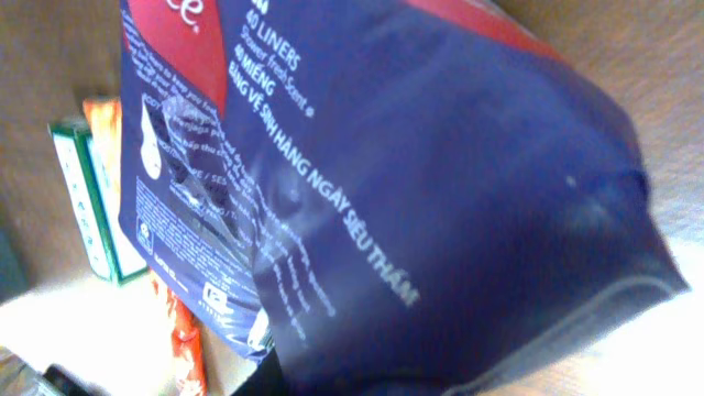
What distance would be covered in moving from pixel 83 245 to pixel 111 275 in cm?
10.8

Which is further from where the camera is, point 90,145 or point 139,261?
point 139,261

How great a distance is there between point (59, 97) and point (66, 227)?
0.123 metres

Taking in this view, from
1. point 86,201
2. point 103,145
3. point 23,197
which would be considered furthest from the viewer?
point 23,197

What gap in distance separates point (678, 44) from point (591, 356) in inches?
3.62

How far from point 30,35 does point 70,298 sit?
255 mm

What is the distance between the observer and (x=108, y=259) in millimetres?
208

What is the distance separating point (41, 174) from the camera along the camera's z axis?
28.3cm

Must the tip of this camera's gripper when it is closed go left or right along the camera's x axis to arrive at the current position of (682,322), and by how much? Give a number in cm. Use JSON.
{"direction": "right", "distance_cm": 9.2}

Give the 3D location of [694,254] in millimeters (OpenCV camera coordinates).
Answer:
(89, 15, 91)

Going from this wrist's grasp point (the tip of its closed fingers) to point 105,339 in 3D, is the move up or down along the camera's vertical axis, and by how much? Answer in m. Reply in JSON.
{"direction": "down", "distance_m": 0.104}

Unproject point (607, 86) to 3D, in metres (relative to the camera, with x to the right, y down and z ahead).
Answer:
(0.064, -0.028, 0.088)

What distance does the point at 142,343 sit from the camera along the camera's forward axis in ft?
0.986

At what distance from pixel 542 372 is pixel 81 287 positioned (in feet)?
1.231

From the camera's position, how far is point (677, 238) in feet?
0.300

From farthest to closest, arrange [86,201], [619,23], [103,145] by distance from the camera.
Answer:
[86,201]
[103,145]
[619,23]

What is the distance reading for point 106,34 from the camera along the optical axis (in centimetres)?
18.0

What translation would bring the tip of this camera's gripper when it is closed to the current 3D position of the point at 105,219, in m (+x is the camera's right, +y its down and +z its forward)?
(-0.136, -0.022, 0.102)

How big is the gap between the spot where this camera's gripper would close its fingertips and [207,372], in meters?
0.211

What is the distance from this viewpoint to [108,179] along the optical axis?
0.595 ft

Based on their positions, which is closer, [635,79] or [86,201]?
[635,79]

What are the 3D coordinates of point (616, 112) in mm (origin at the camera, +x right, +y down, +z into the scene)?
(67, -21, 88)

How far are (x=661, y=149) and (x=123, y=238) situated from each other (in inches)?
9.49

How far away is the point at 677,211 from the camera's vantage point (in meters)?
0.089

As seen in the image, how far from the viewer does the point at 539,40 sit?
9.1 cm

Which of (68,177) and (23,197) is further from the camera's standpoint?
(23,197)

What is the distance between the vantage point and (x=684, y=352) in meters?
0.099
